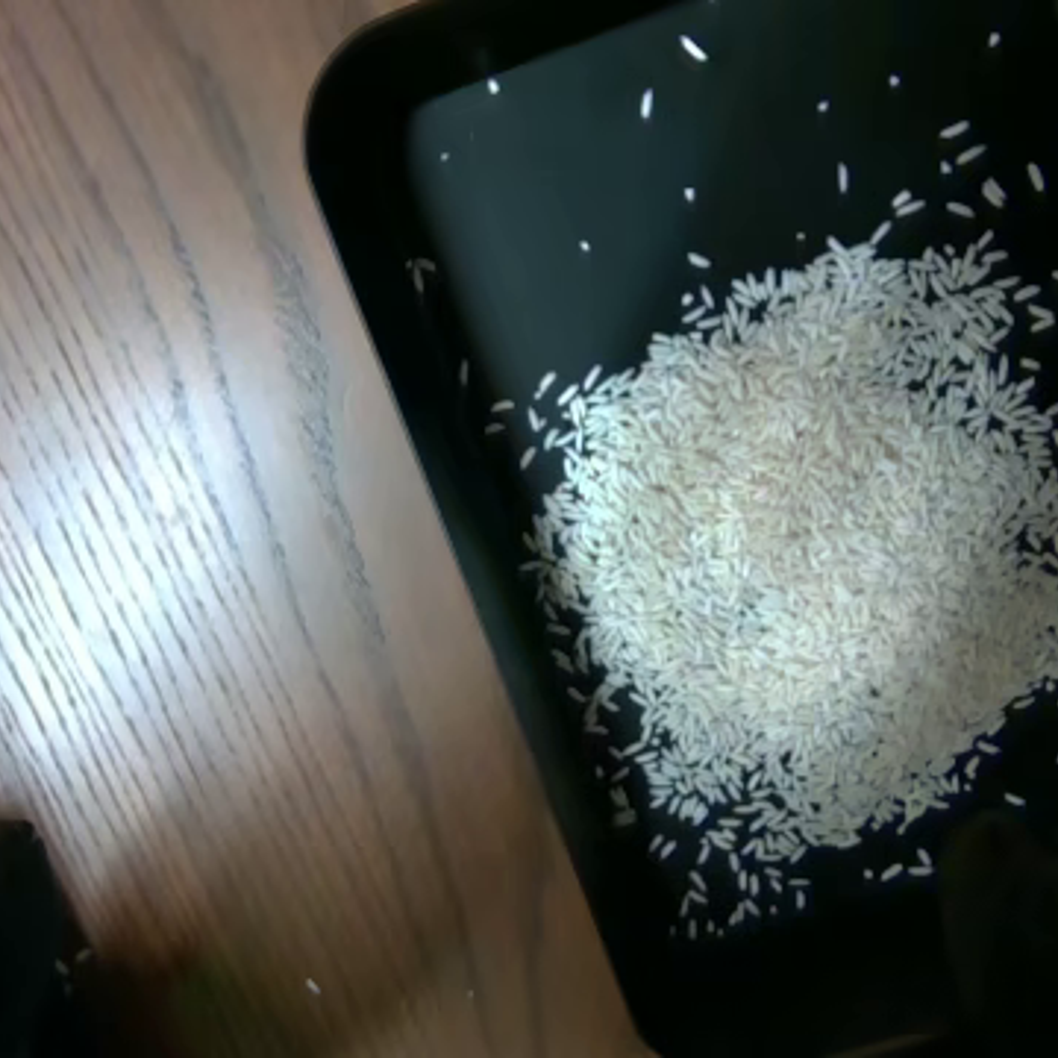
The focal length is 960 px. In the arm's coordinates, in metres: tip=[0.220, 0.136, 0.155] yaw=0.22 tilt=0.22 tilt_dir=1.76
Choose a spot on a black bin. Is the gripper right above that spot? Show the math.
Black bin: at (459, 442)
Going straight down, the gripper lands at: (485, 513)
Gap right in the image: about -0.007 m
Gap up in the image: about 0.019 m
Image right, in the arm's axes = (cos(yaw), sin(yaw)) = (cos(0.22), sin(0.22)) = (0.976, 0.218)
Image up, in the arm's axes = (-sin(yaw), cos(yaw)) = (-0.218, 0.976)
Move = gap right * image right + gap up * image up = -0.007 * (0.976, 0.218) + 0.019 * (-0.218, 0.976) = (-0.011, 0.017) m
New position = tip + move = (0.220, 0.136) + (-0.011, 0.017) = (0.209, 0.153) m
Length of the move = sqrt((-0.011)^2 + 0.017^2) = 0.02025 m
Lined up (within 0.02 m)? 0.02025 >= 0.02, so no
